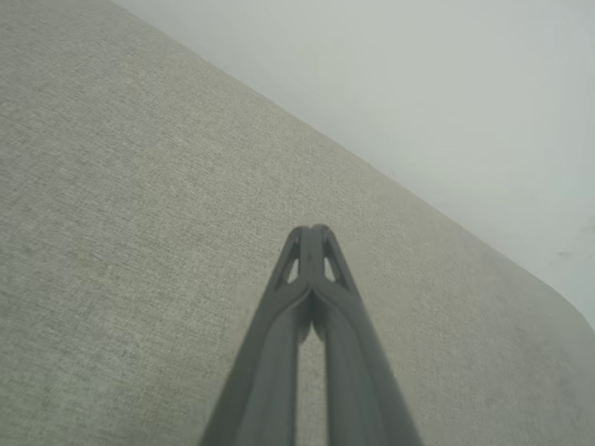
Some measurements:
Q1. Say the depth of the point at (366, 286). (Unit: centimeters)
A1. 29.0 cm

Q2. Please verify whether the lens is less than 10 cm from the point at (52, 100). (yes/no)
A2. no

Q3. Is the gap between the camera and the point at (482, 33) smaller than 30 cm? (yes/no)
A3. no

